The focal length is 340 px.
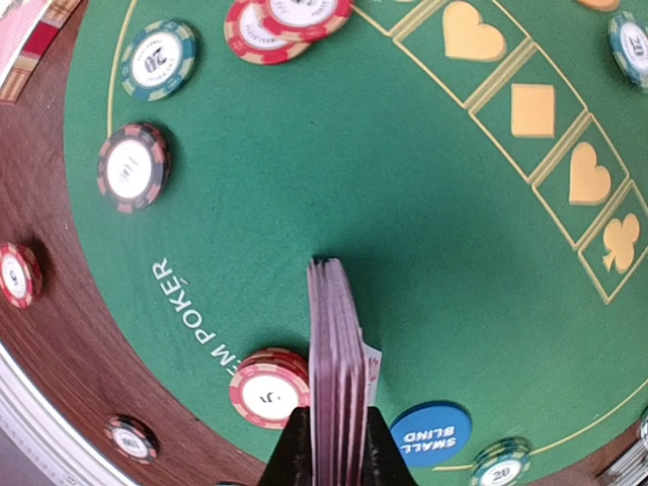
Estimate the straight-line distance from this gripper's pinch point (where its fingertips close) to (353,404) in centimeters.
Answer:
3.0

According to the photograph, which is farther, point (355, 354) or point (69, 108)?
point (69, 108)

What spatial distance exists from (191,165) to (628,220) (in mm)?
227

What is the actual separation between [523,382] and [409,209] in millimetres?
119

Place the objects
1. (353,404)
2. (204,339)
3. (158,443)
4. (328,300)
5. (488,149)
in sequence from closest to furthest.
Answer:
(353,404) < (328,300) < (488,149) < (204,339) < (158,443)

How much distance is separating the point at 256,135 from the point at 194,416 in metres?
0.162

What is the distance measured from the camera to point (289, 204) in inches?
5.77

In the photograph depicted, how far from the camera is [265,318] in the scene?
0.517 ft

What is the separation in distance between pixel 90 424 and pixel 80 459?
0.062 meters

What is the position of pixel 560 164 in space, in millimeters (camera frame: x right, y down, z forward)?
(111, -36, 136)

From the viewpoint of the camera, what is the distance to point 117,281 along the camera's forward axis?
0.159 meters

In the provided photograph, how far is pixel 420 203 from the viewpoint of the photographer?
14.4 centimetres

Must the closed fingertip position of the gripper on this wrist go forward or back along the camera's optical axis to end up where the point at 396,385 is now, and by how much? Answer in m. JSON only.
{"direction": "forward", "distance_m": 0.070}

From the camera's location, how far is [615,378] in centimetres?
15.8

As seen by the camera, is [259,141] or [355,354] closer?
[355,354]

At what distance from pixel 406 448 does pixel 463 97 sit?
0.598ft

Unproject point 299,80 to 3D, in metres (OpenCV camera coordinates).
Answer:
(-0.013, -0.068, 0.136)

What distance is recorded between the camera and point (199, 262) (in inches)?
6.06

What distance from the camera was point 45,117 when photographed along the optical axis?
145 millimetres

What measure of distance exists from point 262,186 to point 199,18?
89 millimetres

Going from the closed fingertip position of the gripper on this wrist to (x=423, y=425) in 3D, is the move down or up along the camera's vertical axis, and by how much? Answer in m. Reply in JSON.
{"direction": "down", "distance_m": 0.045}

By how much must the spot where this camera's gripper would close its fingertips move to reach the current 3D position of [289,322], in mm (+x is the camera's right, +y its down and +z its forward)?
(-20, -16, 65)

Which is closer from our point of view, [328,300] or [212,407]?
[328,300]

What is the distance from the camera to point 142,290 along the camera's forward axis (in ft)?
0.521

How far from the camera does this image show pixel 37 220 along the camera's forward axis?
0.518ft

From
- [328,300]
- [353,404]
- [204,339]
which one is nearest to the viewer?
[353,404]

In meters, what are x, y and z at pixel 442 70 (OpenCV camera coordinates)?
(0.050, -0.074, 0.131)
